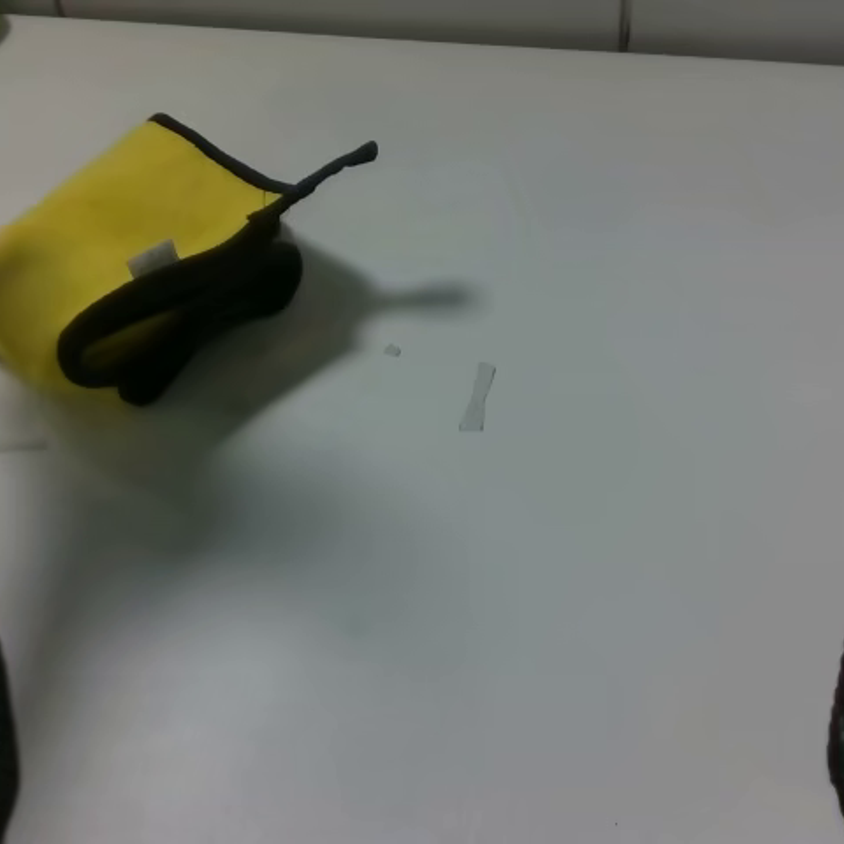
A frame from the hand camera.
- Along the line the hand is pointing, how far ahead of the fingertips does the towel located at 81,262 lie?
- about 34.9cm
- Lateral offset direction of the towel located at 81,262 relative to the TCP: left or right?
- left
